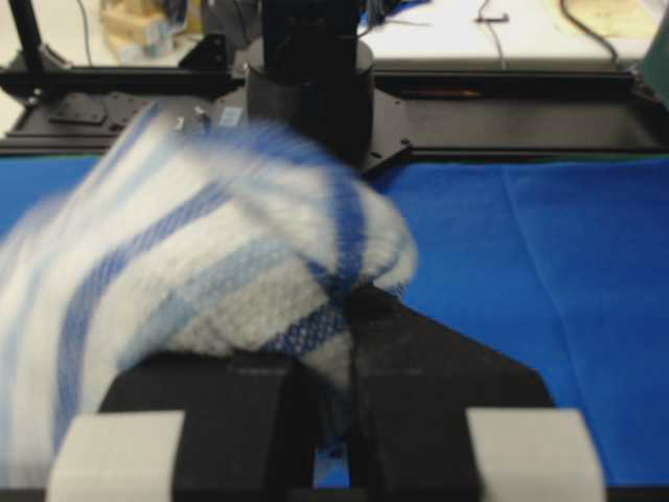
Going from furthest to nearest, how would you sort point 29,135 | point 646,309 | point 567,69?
point 567,69
point 29,135
point 646,309

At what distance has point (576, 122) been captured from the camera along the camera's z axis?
0.751 meters

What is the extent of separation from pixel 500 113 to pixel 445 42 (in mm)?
290

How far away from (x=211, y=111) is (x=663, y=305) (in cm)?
49.0

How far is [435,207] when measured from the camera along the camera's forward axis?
0.621 meters

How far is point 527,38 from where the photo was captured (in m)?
1.014

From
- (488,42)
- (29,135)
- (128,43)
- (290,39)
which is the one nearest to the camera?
(290,39)

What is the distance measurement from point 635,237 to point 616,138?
7.06 inches

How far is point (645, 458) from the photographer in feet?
1.408

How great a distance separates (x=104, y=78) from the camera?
0.790m

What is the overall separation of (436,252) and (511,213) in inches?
3.64

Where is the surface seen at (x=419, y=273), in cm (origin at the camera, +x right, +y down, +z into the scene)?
(7.3, 1.0, 55.6)

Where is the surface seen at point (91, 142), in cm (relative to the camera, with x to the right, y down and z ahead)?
(-24.5, -12.2, 69.7)

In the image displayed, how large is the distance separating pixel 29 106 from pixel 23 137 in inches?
2.97

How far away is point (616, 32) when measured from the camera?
1023mm

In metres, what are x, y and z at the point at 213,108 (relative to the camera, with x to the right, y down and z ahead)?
(-0.123, -0.162, 0.717)

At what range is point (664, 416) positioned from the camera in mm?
454

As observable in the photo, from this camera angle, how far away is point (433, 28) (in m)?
1.043

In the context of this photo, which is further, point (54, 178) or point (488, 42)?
point (488, 42)

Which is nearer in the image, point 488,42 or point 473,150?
point 473,150

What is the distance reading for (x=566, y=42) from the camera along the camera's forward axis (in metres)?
1.004

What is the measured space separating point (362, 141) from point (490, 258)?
0.177 metres
